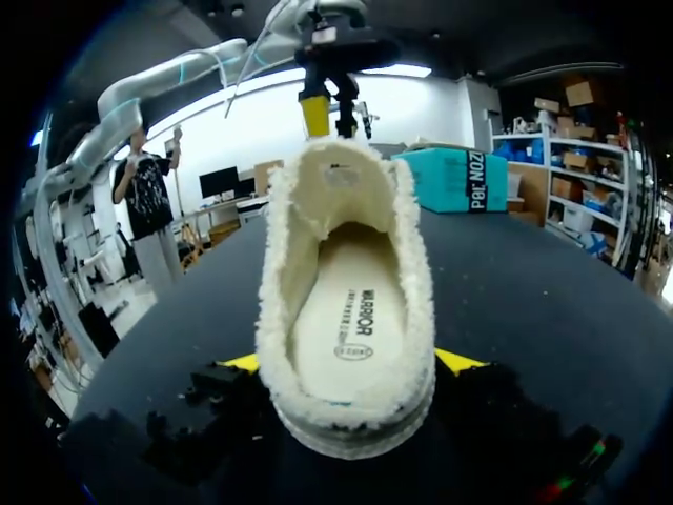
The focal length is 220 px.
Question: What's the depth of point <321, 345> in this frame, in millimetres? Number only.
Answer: 94

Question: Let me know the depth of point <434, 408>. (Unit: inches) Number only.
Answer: 3.2

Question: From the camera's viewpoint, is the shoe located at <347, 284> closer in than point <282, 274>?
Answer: Nope.

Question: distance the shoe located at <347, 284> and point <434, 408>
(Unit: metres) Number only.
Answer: 0.089

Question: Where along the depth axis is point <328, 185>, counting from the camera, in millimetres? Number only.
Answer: 137

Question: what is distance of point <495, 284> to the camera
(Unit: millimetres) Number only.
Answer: 174

